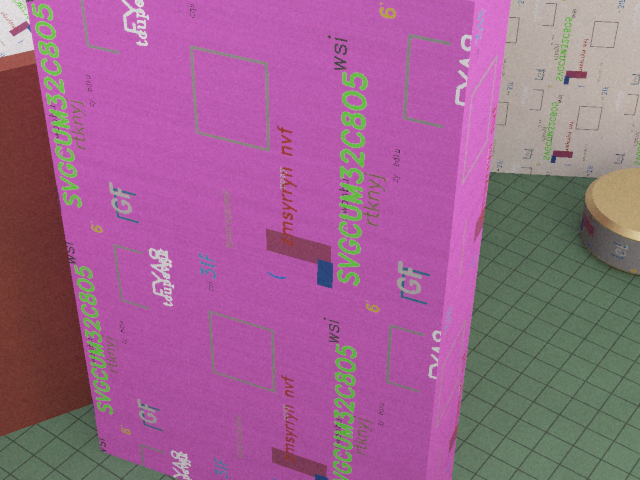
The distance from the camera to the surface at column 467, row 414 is sixty-three centimetres.
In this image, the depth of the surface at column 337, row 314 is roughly forty-seven centimetres.
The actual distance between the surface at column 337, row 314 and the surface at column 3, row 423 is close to twenty-four centimetres.
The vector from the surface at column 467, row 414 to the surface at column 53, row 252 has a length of twenty-five centimetres.
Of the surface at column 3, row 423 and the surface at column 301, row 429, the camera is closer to the surface at column 301, row 429.
